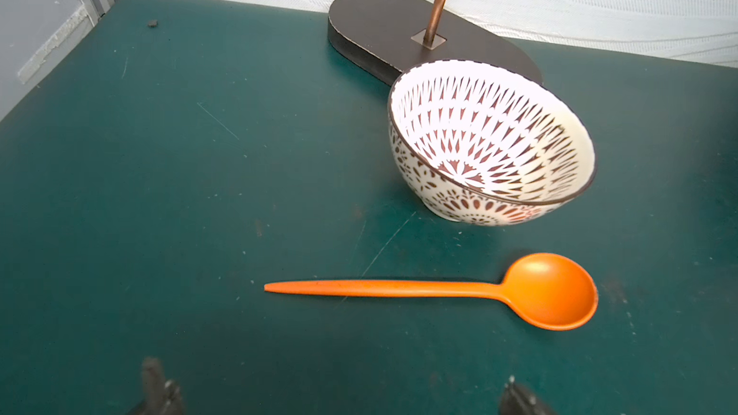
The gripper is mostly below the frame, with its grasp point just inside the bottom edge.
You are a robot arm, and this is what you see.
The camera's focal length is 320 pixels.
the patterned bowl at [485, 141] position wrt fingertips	9.6 centimetres to the right; 3.5 centimetres up; 15.2 centimetres forward
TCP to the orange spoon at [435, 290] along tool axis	7.7 centimetres
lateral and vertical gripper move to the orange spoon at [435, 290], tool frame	5.0 centimetres to the right; 2.2 centimetres down
